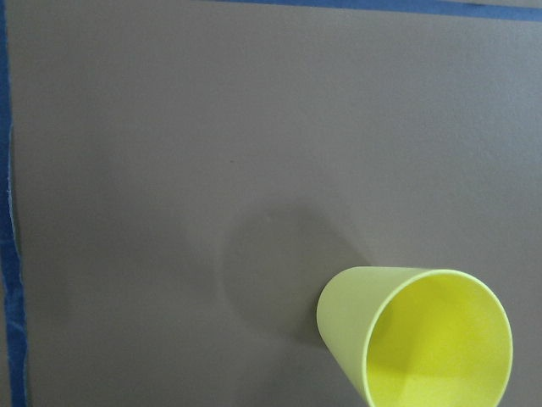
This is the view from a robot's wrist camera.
At what distance from the camera does pixel <244, 387> appear? Answer: 23.2 centimeters
Between pixel <517, 394> and pixel <256, 225>, which is at greater depth? Answer: pixel <517, 394>
how far away is pixel <413, 19> from the camera in this shot Answer: 26.2 centimeters
Taking depth into account, what's the distance between pixel <517, 394> and pixel <413, 19>? Answer: 27.1 centimeters
Let me know the depth of pixel <259, 209>. Answer: 23.5 centimeters
Any idea how far pixel <244, 387> is from pixel <256, 225>? Answer: 9.5 centimeters
